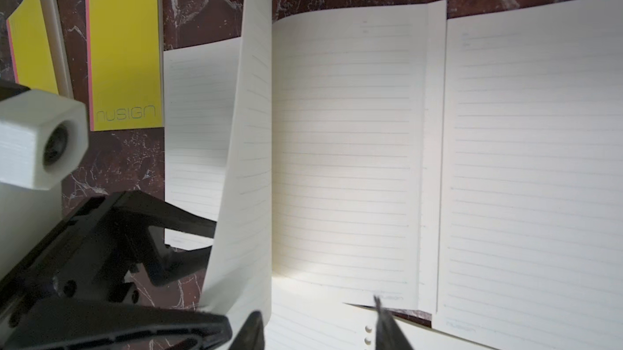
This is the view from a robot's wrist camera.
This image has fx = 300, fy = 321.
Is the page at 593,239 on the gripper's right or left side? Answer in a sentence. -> Horizontally, the page at 593,239 is offset from the gripper to the right.
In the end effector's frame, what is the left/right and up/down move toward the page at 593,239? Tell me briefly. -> You'd move 166 mm right and 33 mm down.
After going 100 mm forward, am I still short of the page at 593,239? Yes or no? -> No
